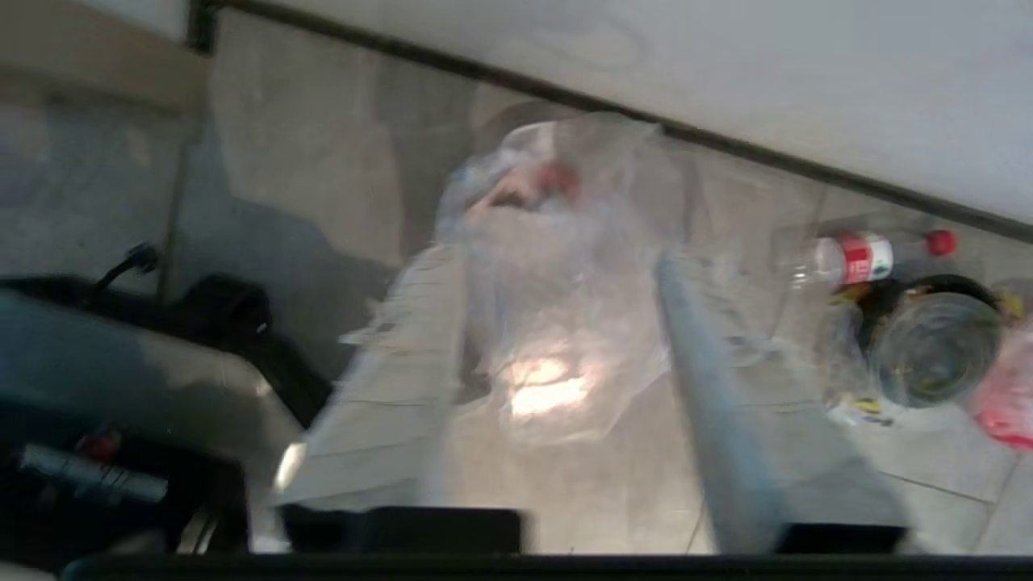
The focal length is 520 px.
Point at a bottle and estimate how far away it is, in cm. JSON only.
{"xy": [855, 257], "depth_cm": 63.9}
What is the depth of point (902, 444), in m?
0.716
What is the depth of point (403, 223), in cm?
67.2
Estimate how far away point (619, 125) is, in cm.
64.8
